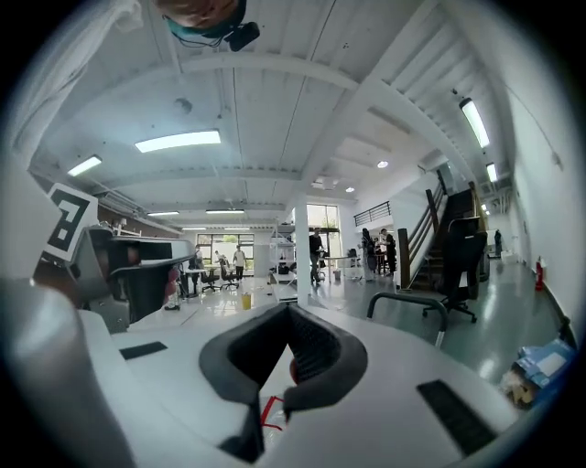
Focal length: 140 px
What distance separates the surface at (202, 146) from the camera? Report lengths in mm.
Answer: 1743mm.
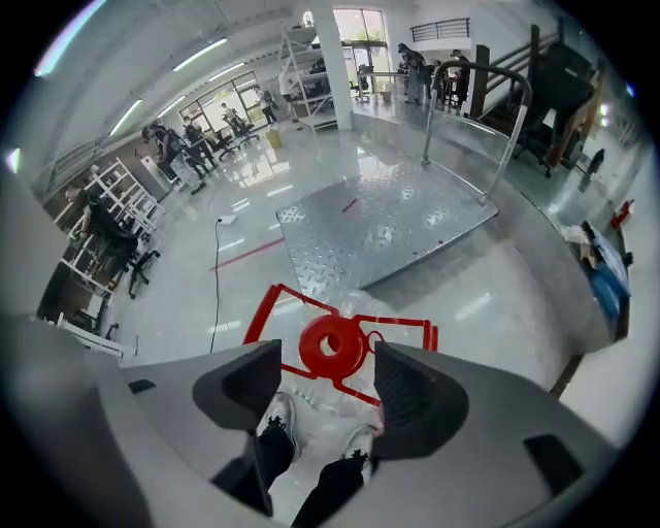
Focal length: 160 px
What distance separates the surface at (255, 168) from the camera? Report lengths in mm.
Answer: 1881mm.
